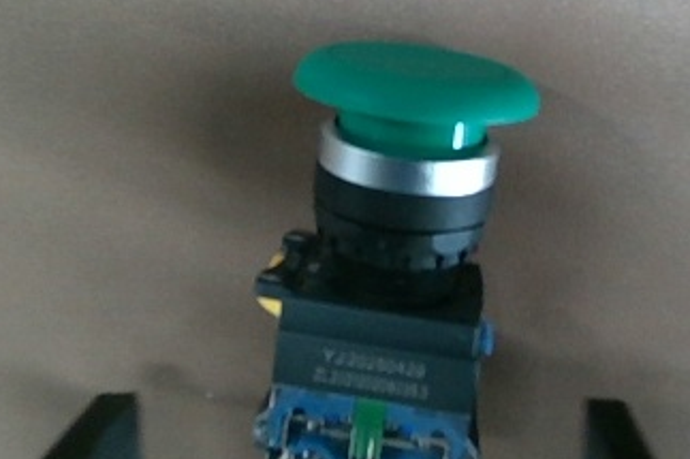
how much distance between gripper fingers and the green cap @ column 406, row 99 It's 75 millimeters.
